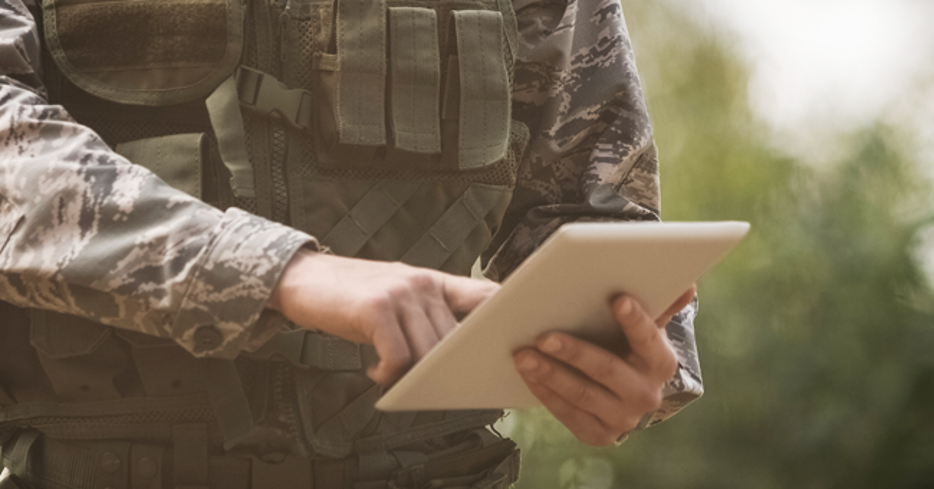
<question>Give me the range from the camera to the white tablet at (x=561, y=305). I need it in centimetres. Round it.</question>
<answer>82 cm.</answer>
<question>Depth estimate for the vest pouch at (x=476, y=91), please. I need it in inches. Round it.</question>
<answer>Depth: 47 in.</answer>
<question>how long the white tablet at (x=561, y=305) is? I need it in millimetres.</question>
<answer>Probably 254 mm.</answer>
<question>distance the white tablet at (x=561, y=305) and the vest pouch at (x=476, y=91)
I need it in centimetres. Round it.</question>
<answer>Somewhere around 41 cm.</answer>
